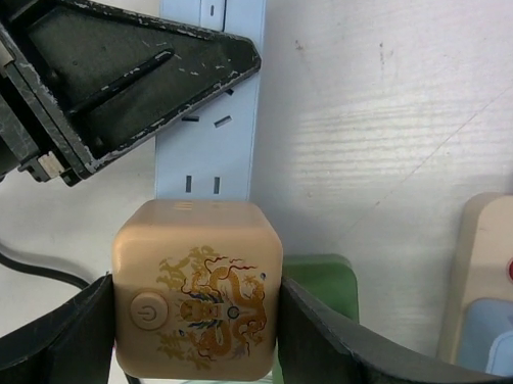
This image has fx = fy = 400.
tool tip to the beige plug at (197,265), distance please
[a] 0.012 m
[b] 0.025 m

b

